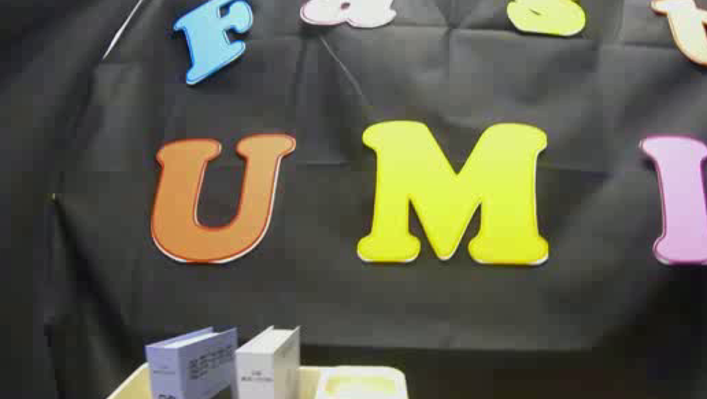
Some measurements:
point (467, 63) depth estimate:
84.5 cm
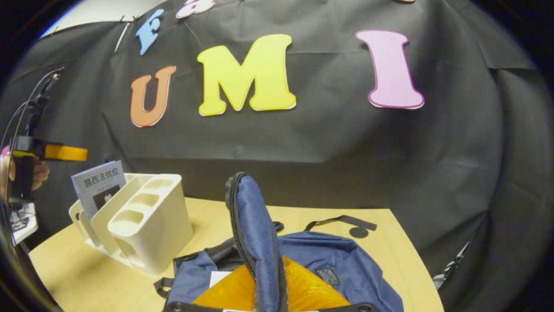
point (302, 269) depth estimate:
11.0 cm
